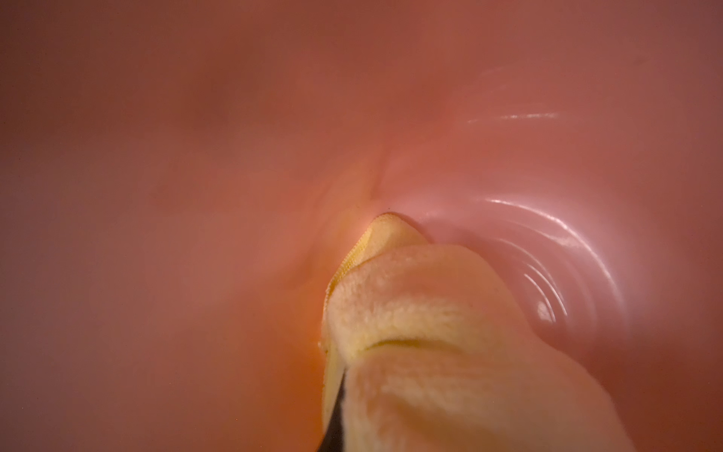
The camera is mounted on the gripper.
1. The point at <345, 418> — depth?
About 2.5 inches
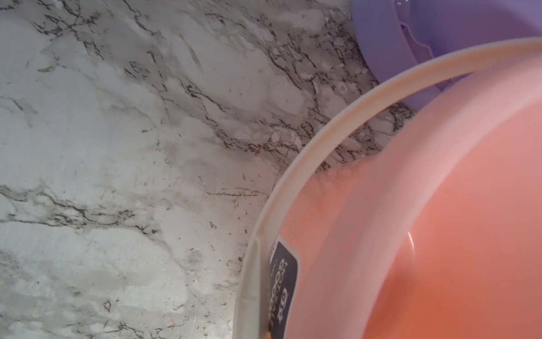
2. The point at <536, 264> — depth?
About 5.5 inches
